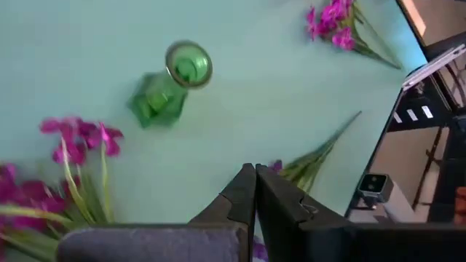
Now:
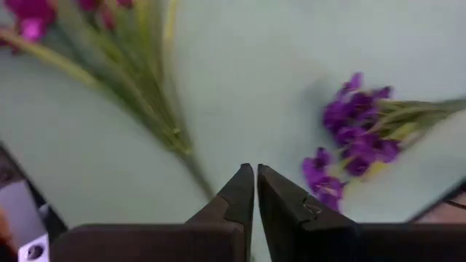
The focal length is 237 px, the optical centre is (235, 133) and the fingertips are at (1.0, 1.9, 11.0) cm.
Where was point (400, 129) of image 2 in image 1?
[299, 183]
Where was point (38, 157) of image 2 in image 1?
out of view
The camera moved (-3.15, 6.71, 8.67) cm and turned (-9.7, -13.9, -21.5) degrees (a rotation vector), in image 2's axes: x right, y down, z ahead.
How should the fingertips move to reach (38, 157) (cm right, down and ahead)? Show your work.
In image 1: out of view, so can't triangulate
Depth ≈ 18.4 cm
Right of the camera ≈ -15.5 cm
Down from the camera ≈ 1.9 cm
Offset = (right, down, depth) - fingertips = (-15.5, 1.9, 18.4) - (1.0, 1.9, 11.0) = (-16.5, 0.0, 7.4) cm
Between the fingers? no
